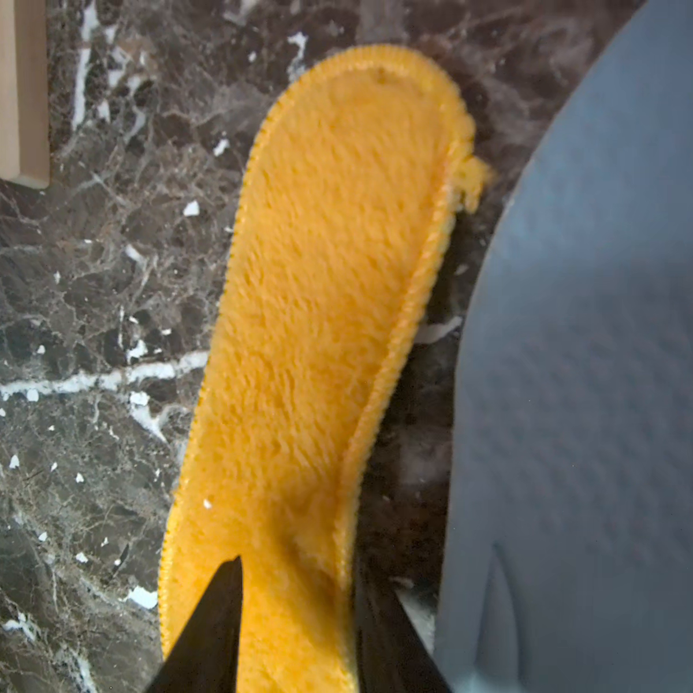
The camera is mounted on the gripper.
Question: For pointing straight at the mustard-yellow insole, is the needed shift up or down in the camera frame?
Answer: Up

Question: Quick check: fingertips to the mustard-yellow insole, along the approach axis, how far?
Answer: Around 4.0 cm

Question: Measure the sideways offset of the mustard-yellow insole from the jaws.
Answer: 1.6 cm to the right

